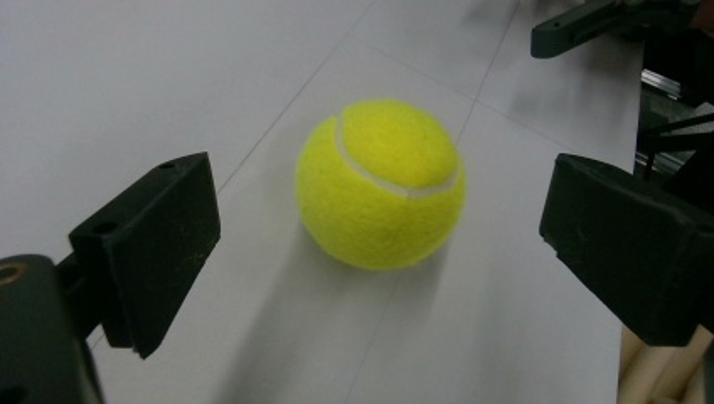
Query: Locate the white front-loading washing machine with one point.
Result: I can't tell, because I don't see any white front-loading washing machine.
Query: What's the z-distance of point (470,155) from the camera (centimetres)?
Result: 20.9 cm.
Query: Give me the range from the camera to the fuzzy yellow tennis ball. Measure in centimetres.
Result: 11.7 cm.
